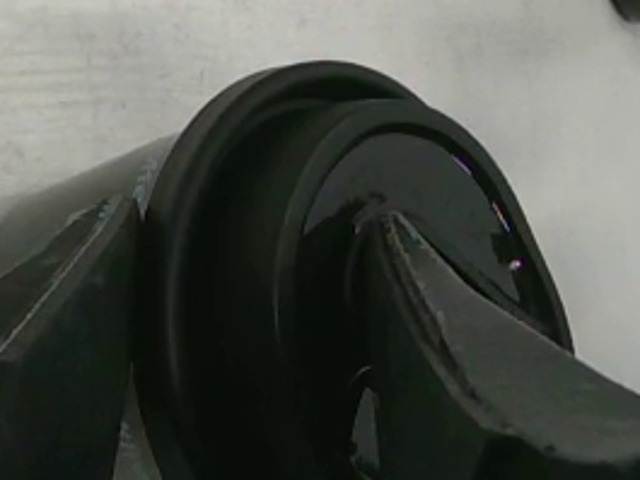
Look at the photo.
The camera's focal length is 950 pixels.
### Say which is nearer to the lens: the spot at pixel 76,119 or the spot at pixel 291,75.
The spot at pixel 291,75.

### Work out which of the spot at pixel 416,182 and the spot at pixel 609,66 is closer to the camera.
The spot at pixel 416,182.

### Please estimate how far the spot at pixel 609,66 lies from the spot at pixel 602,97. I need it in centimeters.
Around 2.1 cm.

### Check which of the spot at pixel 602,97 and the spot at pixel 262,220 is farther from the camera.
The spot at pixel 602,97.

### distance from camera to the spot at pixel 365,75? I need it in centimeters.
Around 16.8 cm.

